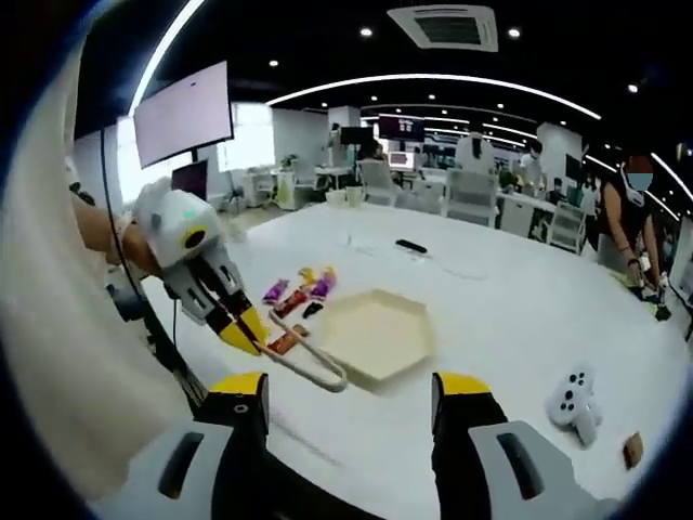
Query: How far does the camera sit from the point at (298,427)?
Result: About 25 cm
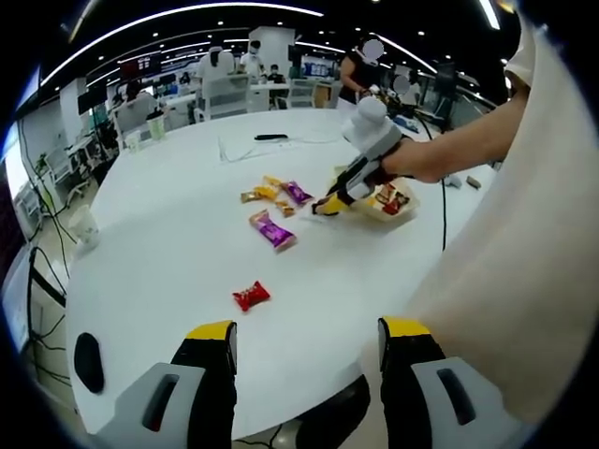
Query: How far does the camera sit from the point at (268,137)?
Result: About 64 cm
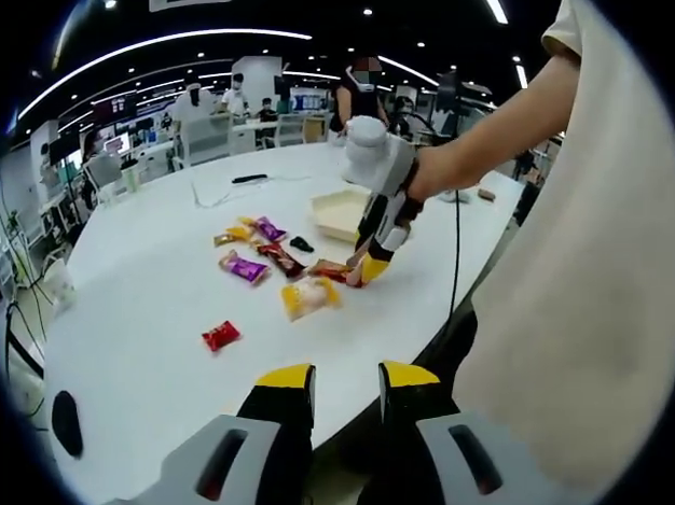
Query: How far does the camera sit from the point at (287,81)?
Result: About 317 cm
